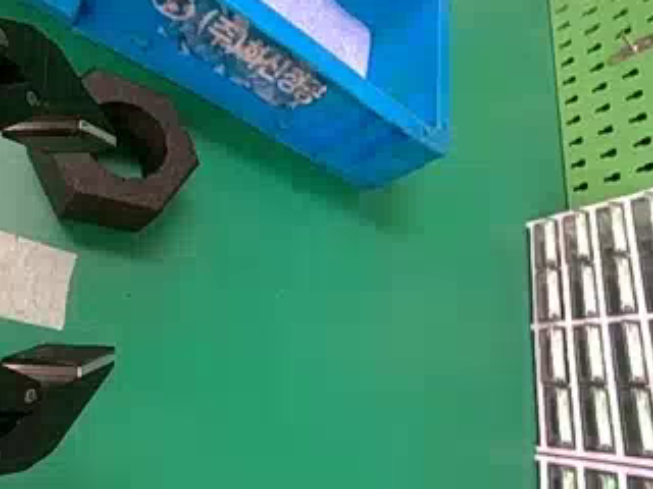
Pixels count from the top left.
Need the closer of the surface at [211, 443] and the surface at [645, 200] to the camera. The surface at [211, 443] is closer to the camera.
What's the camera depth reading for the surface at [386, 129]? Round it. It's 38 cm away.
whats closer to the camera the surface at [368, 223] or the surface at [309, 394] The surface at [309, 394] is closer.
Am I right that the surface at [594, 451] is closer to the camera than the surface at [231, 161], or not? No.
